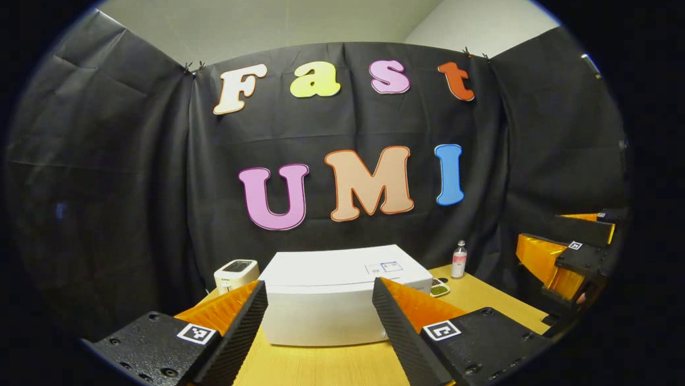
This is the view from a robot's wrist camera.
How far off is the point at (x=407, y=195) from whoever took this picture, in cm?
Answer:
Estimated at 85 centimeters.
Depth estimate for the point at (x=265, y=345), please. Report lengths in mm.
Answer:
That's 406 millimeters.
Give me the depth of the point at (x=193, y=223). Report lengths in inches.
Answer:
32 inches from the camera.
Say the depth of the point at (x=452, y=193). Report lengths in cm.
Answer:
Around 86 centimeters.
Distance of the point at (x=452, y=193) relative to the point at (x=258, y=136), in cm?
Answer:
Around 90 centimeters.
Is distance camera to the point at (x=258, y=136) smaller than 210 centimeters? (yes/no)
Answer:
yes
